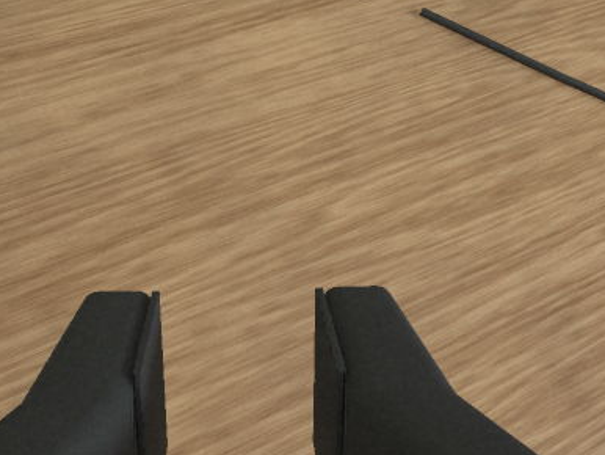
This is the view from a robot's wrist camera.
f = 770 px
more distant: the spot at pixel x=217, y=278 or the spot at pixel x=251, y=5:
spot at pixel x=251, y=5
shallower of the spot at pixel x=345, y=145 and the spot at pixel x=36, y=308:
spot at pixel x=36, y=308
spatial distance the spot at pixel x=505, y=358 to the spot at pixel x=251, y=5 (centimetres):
17.5
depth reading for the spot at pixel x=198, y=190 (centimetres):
27.6
